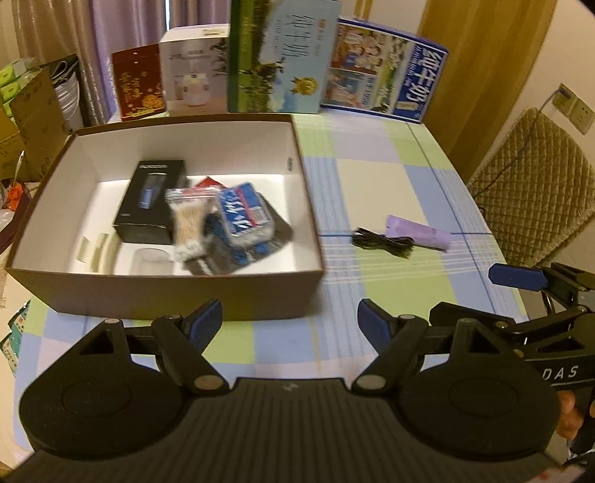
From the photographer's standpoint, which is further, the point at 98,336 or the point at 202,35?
the point at 202,35

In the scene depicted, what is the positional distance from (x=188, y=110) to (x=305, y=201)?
1.343 feet

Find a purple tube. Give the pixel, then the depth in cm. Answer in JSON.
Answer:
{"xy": [418, 232], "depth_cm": 39.4}

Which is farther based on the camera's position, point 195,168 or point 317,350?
point 195,168

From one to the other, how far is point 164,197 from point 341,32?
1.551 feet

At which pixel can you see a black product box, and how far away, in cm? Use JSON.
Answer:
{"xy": [148, 200], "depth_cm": 33.2}

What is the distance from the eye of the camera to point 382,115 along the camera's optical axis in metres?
0.620

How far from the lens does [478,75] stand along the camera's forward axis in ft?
1.960

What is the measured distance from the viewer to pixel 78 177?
12.96 inches

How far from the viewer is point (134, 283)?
20.6 centimetres

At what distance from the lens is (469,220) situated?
0.450m

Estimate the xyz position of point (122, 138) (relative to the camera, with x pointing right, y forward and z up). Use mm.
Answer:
(-249, 339, 143)

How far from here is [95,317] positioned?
0.271 metres

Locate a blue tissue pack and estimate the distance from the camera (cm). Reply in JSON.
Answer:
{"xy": [244, 213], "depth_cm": 33.1}

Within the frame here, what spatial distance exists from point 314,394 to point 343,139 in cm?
54.4

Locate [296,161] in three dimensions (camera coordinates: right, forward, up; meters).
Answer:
(0.007, 0.331, 0.090)

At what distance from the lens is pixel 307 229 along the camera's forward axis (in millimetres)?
279

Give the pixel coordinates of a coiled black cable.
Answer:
[383, 242]

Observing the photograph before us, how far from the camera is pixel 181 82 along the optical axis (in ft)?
1.531

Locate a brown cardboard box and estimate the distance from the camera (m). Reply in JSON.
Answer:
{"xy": [308, 207], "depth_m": 0.271}

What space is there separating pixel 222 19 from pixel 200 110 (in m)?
0.930

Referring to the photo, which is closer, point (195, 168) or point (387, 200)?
point (195, 168)

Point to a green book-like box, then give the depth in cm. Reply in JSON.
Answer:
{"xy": [282, 55], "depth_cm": 45.4}
